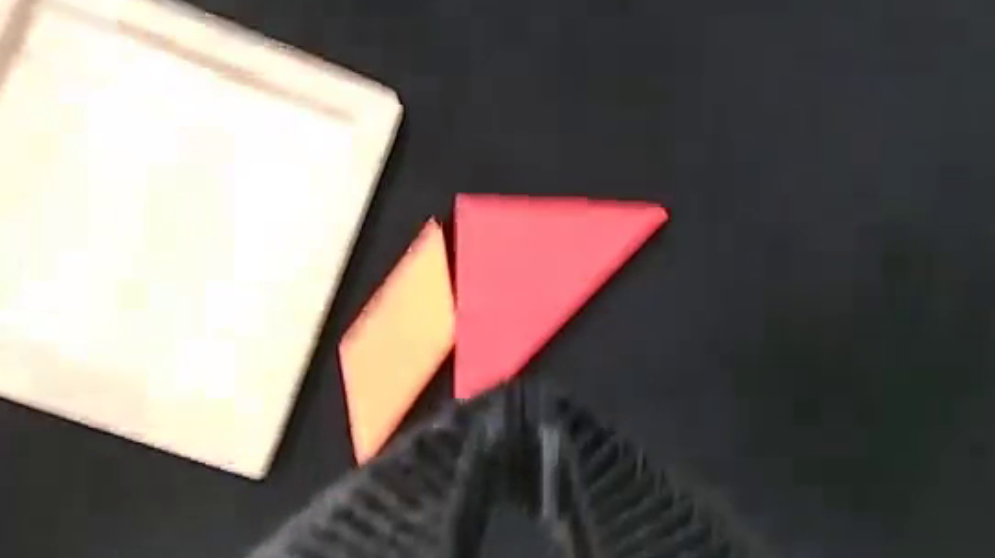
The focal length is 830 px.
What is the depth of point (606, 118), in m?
0.273
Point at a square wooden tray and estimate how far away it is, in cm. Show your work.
Location: (190, 162)
Endpoints: (54, 411), (205, 15)
Apparent size = sqrt((205 - 54)^2 + (411 - 15)^2) = 424 px
Real size ≈ 12.1 cm
Depth = focal length * real size / apparent size = 830 * 12.1 / 424 = 23.7 cm
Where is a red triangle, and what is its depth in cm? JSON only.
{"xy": [536, 257], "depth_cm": 26.3}
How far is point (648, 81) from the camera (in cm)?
27.7
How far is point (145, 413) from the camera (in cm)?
23.8
